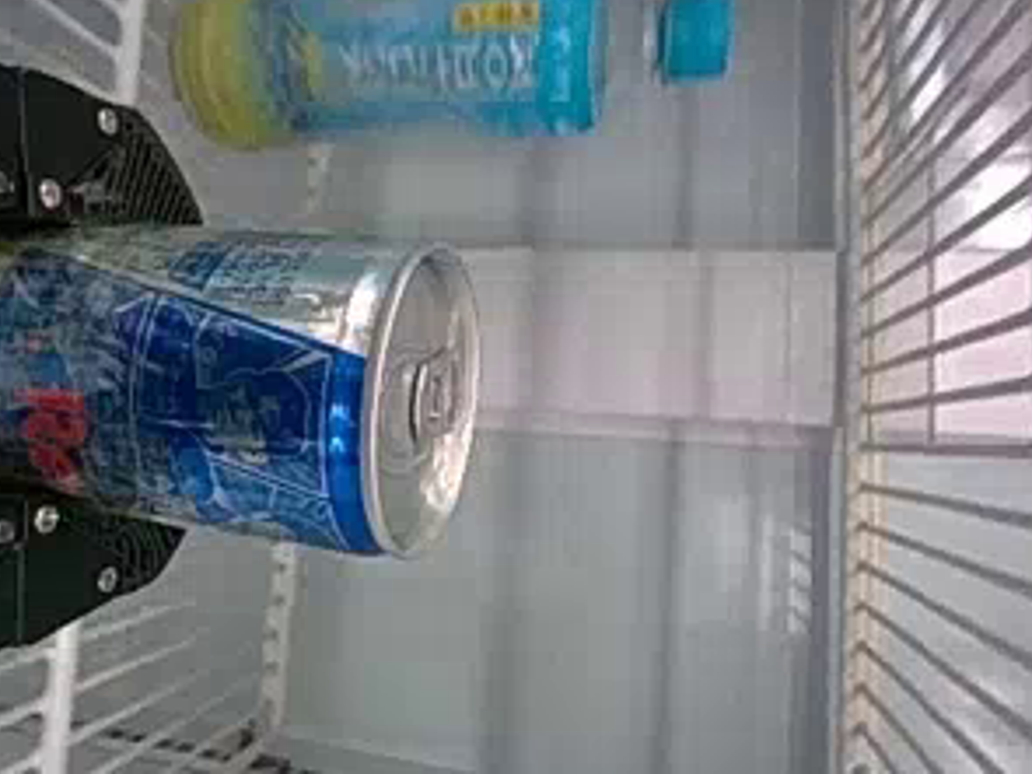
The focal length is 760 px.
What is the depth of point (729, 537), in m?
0.366
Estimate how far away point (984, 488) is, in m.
0.339
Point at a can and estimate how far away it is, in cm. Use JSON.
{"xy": [218, 379], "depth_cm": 11.8}
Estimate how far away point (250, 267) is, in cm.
12.6
